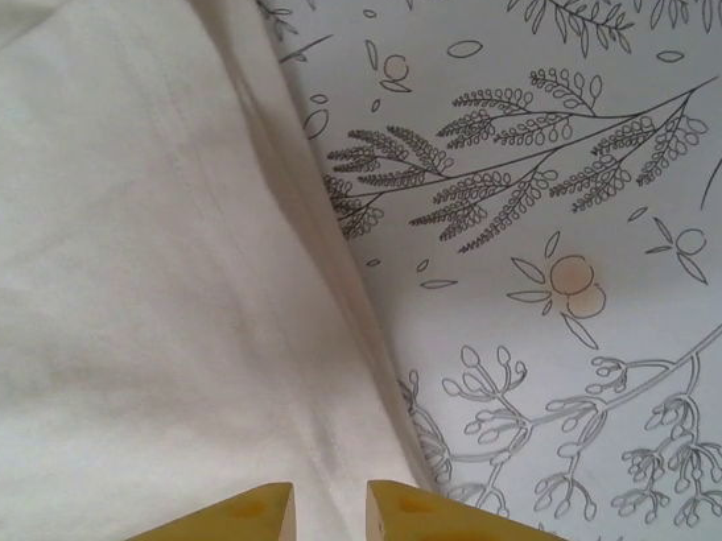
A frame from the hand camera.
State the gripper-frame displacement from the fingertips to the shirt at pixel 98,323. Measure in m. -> Left: 0.061 metres; up: 0.010 metres; forward: 0.053 metres
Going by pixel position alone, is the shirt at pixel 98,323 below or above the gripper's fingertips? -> Above
